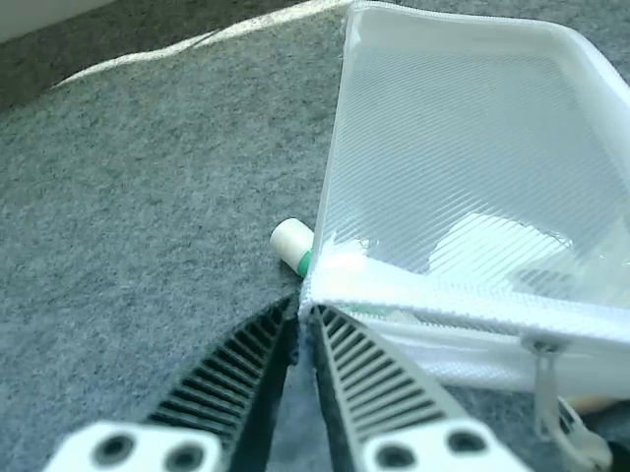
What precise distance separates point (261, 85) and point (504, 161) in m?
0.17

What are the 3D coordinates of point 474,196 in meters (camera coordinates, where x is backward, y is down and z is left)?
(-0.200, -0.018, -0.072)

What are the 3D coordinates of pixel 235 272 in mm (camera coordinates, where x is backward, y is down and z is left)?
(-225, 19, 40)

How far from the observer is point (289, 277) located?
0.711 feet

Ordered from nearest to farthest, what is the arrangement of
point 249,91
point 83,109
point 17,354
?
point 17,354 → point 249,91 → point 83,109

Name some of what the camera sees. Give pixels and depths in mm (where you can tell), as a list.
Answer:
- small white tube [290,240]: 205 mm
- clear mesh pouch [463,147]
- grey worktop [128,197]: 271 mm

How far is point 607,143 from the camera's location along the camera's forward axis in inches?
8.11

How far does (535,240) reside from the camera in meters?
0.19

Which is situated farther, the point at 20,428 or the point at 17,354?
the point at 17,354

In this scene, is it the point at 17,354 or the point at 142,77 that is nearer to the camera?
the point at 17,354

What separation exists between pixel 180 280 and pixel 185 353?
1.56 inches

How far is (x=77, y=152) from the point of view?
30.6cm

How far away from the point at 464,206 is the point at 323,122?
0.11 m

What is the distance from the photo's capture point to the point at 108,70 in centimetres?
35.0

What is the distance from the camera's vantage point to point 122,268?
0.24 m

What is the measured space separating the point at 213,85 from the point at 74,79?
0.428ft

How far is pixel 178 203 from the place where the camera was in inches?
10.22

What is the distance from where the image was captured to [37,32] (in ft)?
1.35
